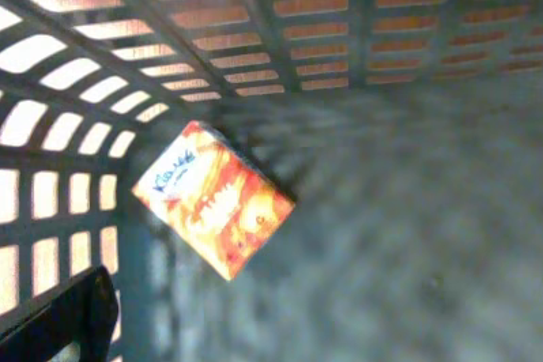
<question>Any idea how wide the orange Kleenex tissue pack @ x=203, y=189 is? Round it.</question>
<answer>About 5 centimetres, judging by the image.</answer>
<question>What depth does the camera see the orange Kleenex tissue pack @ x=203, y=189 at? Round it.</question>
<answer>24 centimetres or so.</answer>
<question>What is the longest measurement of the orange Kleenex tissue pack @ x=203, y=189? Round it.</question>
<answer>7 centimetres.</answer>
